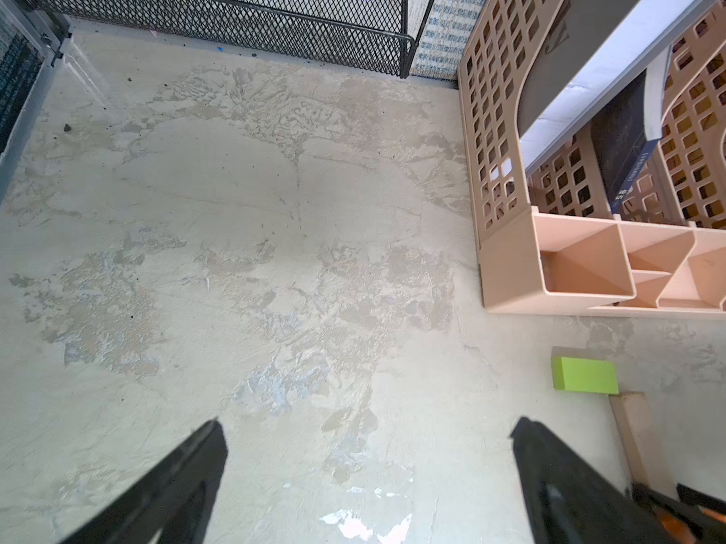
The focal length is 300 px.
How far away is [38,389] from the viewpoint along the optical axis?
0.25m

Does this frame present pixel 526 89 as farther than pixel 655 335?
No

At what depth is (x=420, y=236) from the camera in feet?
1.06

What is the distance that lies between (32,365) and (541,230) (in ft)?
1.41

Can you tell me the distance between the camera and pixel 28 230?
278mm

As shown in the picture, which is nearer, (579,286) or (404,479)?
(404,479)

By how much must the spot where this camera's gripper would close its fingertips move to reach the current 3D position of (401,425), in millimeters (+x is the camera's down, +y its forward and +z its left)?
(79, 174, -29)

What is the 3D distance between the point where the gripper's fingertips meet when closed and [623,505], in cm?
6.0

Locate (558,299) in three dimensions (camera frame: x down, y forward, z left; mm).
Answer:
(22, 244, -162)

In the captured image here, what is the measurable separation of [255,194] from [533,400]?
0.33 meters

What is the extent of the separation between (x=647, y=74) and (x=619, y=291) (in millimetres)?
152

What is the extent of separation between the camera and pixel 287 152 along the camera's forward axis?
1.084 feet

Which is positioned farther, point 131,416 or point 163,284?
point 163,284

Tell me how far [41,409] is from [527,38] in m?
0.48

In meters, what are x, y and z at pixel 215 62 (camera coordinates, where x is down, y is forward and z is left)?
(-0.223, 0.351, 0.165)

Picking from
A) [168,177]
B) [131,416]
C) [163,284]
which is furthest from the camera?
[168,177]

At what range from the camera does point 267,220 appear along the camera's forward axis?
307 millimetres

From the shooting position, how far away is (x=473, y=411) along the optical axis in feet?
0.92

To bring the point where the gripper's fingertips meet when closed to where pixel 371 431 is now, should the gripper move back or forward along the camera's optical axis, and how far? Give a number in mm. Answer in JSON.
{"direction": "forward", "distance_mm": 170}

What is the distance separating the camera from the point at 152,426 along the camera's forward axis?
249mm

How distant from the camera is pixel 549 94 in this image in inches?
9.02

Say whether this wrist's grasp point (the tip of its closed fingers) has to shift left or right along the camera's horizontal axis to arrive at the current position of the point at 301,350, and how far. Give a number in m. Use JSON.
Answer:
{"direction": "left", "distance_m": 0.060}

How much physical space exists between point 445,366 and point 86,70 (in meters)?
0.46

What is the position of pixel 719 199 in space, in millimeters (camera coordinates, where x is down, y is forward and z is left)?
(-69, 290, -366)

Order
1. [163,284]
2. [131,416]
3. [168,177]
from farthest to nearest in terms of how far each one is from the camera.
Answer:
[168,177] → [163,284] → [131,416]

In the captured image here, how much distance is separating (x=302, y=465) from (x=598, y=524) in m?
0.24

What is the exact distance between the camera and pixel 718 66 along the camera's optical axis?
11.49 inches
